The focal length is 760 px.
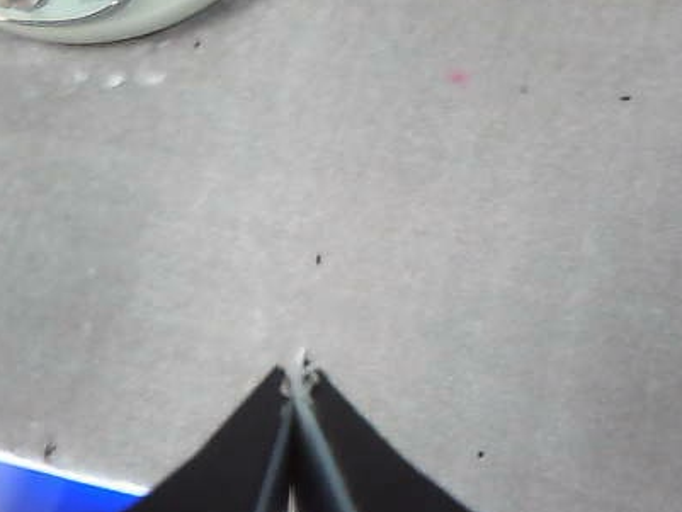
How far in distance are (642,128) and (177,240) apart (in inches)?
9.89

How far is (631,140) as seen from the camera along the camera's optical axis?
1.329ft

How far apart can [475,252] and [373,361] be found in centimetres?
7.6

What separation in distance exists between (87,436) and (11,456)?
0.127ft

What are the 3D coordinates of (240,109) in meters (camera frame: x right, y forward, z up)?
(-0.058, 0.438, 0.085)

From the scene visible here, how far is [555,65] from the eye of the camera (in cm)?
42.8

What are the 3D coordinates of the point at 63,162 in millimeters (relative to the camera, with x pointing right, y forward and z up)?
(-160, 435, 54)

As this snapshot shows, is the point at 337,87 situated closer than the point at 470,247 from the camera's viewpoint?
No

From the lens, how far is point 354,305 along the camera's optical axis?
0.39 metres

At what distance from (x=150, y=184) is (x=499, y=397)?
0.713 feet

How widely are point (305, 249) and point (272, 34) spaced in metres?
0.14

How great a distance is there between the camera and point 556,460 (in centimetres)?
34.8

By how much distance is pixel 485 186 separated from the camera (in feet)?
1.32

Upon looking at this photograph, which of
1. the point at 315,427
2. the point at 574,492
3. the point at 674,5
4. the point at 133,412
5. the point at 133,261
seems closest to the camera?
the point at 315,427

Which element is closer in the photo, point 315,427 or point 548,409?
point 315,427

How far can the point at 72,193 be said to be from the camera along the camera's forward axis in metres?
0.43

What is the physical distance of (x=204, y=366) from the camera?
380 millimetres

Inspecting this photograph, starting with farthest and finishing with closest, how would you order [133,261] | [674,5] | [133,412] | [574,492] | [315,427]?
[674,5] → [133,261] → [133,412] → [574,492] → [315,427]

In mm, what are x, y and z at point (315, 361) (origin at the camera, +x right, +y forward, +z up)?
(-13, 377, -52)

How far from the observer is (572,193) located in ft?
1.30

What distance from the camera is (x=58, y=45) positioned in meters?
0.47

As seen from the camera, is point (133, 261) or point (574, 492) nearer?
point (574, 492)

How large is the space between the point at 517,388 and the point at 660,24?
0.22 m
